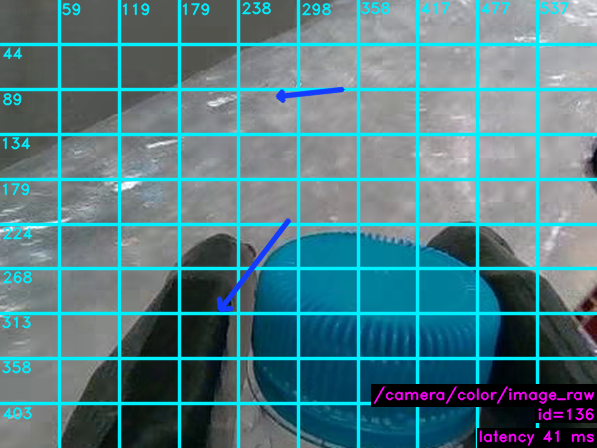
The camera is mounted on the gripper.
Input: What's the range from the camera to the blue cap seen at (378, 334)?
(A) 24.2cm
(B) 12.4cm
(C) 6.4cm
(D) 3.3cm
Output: (C) 6.4cm
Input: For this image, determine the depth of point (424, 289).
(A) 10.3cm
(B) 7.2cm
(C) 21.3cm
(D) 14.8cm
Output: (B) 7.2cm
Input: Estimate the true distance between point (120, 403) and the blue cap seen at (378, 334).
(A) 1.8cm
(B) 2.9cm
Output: (B) 2.9cm
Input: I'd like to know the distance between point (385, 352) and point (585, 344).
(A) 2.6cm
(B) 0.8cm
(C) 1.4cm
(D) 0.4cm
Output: (A) 2.6cm
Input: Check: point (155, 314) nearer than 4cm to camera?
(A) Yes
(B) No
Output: (B) No
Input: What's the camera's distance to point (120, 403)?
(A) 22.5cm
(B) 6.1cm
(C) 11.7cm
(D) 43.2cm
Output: (B) 6.1cm
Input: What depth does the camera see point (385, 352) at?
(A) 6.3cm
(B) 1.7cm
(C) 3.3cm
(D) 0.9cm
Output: (A) 6.3cm
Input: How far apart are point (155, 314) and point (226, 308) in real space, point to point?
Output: 0.9cm.
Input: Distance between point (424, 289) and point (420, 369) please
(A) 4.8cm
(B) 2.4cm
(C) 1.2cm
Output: (C) 1.2cm
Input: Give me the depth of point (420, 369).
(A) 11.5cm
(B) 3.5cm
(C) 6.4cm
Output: (C) 6.4cm
